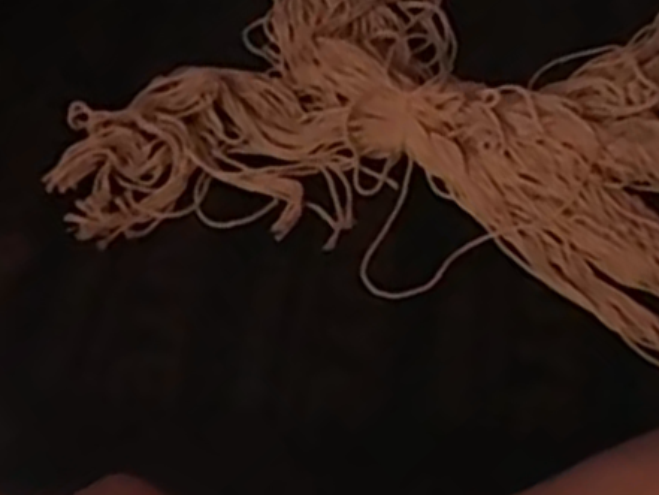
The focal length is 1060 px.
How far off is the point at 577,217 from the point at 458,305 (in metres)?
0.072

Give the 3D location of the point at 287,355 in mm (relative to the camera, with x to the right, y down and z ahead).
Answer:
(-17, 44, 440)

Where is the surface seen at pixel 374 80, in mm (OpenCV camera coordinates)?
(21, -79, 498)

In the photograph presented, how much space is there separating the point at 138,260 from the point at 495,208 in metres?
0.162

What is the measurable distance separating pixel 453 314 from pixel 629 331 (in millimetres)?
75

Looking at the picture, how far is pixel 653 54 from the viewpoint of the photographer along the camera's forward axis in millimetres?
541

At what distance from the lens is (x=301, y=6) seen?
54.8cm

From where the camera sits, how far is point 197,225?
0.486 metres

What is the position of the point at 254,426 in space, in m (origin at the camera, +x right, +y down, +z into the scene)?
(-0.029, 0.071, 0.423)

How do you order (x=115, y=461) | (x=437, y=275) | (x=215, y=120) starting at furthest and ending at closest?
(x=215, y=120), (x=437, y=275), (x=115, y=461)

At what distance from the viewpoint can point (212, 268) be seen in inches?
18.40

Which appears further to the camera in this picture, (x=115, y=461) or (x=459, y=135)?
(x=459, y=135)

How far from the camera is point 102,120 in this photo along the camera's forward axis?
1.695 feet

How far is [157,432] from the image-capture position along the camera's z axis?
423 millimetres

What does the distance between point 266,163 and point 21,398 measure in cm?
15.4

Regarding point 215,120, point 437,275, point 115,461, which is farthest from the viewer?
point 215,120

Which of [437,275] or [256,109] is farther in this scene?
[256,109]

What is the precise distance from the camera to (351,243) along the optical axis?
18.83 inches

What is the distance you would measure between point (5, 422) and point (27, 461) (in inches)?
0.76

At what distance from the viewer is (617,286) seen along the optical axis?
0.460 meters

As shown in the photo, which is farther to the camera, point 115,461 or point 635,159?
point 635,159

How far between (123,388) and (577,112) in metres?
0.245

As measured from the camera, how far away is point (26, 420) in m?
0.427
